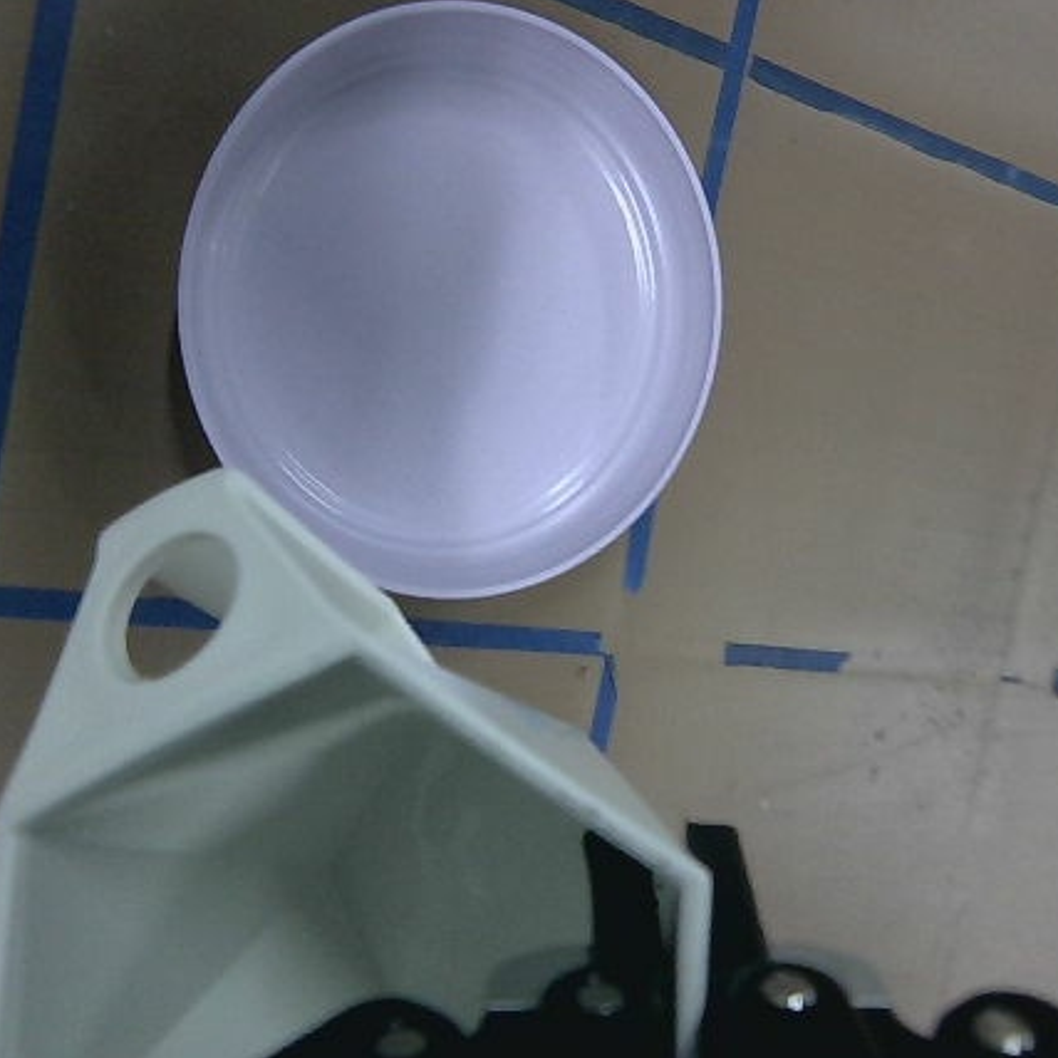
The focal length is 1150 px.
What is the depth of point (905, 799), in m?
0.573
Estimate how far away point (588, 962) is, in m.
0.119
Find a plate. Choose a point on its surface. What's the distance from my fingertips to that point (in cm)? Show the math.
Where the fingertips would meet: at (674, 884), depth: about 16.0 cm
Plate: at (449, 296), depth: about 40.6 cm
Ahead = object depth - fingertip depth = 40.6 - 16.0 = 24.6 cm
Right of the fingertips: about -6.2 cm
Down from the fingertips: about -11.9 cm
Straight-line distance = sqrt(ahead^2 + right^2 + down^2) = sqrt(24.6^2 + (-6.2)^2 + (-11.9)^2) = 28.0 cm
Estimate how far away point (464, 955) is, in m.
0.177
